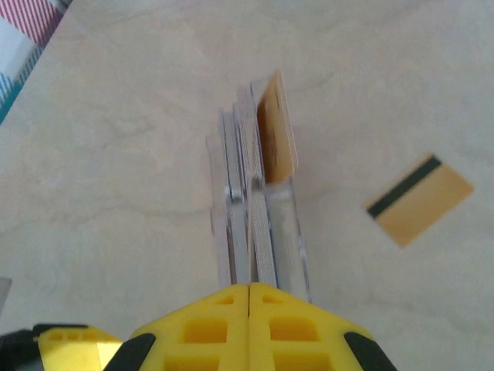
will need to grip the gold card at pixel column 433, row 188, how wide is it Answer: 49mm
Please report the distance between the lens and the gold card at pixel column 433, row 188. Answer: 285mm
Longest side of the gold card at pixel column 433, row 188 — how long? Answer: 85mm
